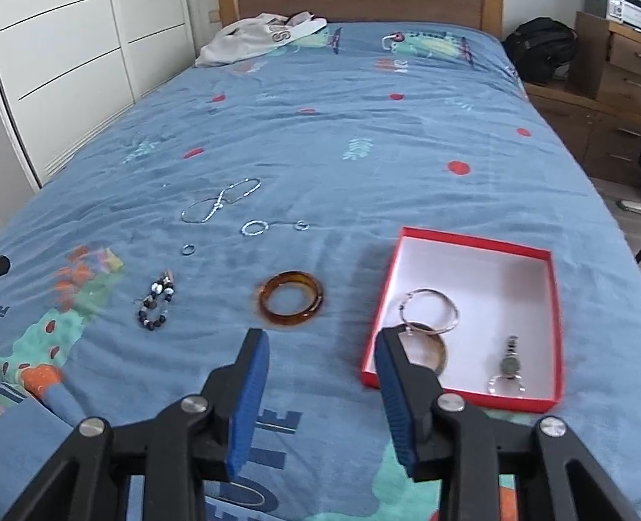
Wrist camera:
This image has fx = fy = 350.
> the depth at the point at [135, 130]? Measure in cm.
87.9 cm
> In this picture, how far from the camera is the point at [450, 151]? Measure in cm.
65.6 cm
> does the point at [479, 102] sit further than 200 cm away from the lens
No
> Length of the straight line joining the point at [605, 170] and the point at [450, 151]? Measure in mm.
1465 mm
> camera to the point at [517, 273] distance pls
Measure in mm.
411 mm
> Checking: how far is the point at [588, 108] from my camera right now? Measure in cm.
120.5 cm
